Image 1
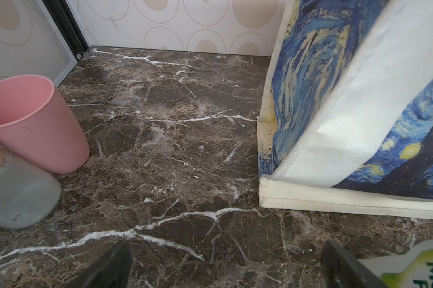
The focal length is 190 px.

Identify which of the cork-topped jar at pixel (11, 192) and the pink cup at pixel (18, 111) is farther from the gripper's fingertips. The pink cup
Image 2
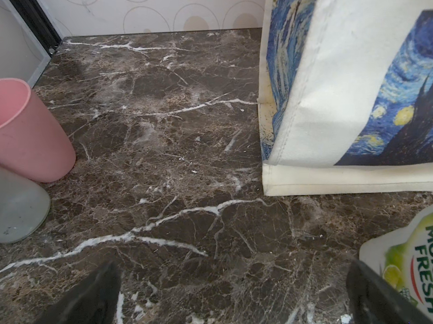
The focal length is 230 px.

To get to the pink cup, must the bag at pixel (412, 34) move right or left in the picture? Left
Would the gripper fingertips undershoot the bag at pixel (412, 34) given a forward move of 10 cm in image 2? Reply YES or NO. NO
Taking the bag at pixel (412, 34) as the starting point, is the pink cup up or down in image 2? Down
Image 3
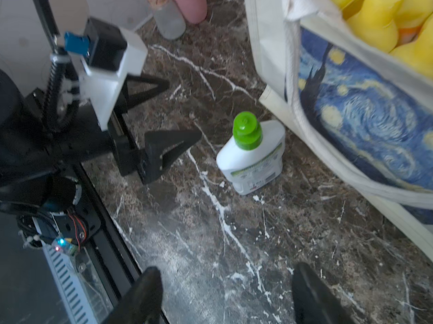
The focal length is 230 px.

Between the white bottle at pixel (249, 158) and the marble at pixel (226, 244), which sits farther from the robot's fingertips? The marble
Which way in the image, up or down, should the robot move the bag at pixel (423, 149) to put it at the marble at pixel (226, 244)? Down
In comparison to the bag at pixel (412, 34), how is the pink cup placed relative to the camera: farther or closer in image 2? Farther
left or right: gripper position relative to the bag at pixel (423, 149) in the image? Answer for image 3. Left
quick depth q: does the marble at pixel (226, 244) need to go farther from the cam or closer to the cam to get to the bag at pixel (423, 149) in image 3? Closer
